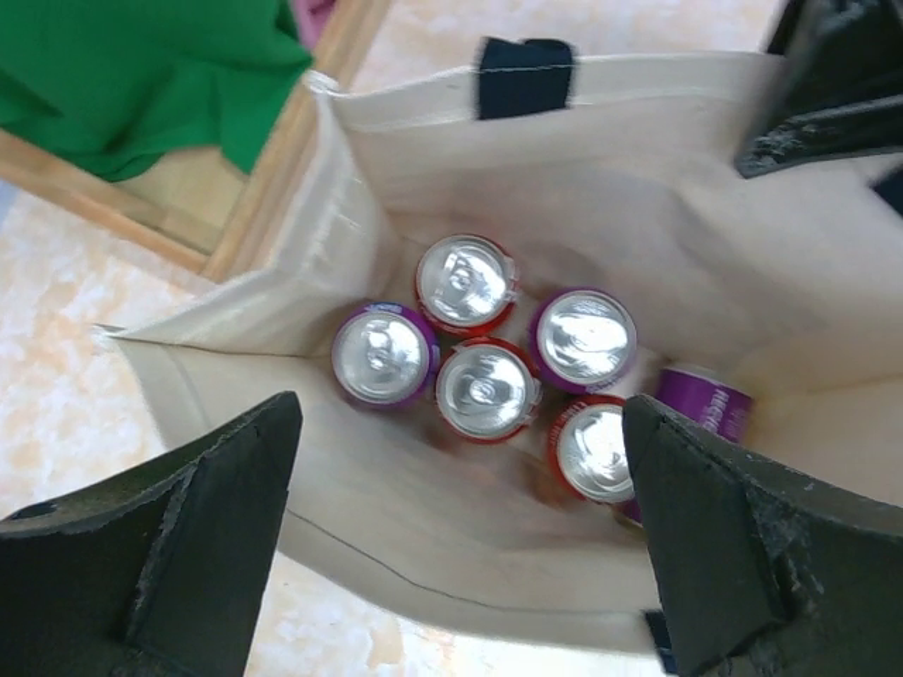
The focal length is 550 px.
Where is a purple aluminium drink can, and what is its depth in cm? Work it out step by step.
Pixel: (692, 388)
Edge pixels: (662, 372), (745, 423)
Size in the image = √((745 - 662)² + (423 - 372)²) = 97 px
Physical size ≈ 6.2 cm
Depth = focal length · physical size / size in the image = 550 · 6.2 / 97 = 35.2 cm
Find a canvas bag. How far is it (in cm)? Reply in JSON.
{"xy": [764, 281], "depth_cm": 29.1}
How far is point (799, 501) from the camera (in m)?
0.08
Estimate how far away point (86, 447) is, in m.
0.46
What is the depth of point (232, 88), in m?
0.43
